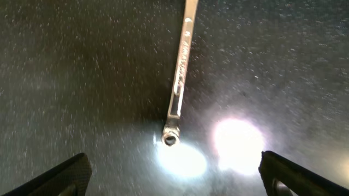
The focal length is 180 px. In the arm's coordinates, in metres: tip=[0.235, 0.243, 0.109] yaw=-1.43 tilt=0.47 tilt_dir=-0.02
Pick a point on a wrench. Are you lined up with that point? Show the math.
Wrench: pixel (180, 76)
Going straight down, the gripper lands at: (169, 132)
Gap right in the image: about 0.011 m
Gap up in the image: about 0.060 m
Image right, in the arm's axes = (cos(yaw), sin(yaw)) = (cos(-1.43), sin(-1.43)) = (0.140, -0.990)
Image up, in the arm's axes = (-sin(yaw), cos(yaw)) = (0.990, 0.140)
Move = gap right * image right + gap up * image up = 0.011 * (0.140, -0.990) + 0.060 * (0.990, 0.140) = (0.061, -0.002) m
Goal = tip + move = (0.235, 0.243) + (0.061, -0.002) = (0.296, 0.241) m
Length of the move = sqrt(0.061^2 + (-0.002)^2) = 0.061 m
Lined up (within 0.02 m)? 0.061 >= 0.02, so no
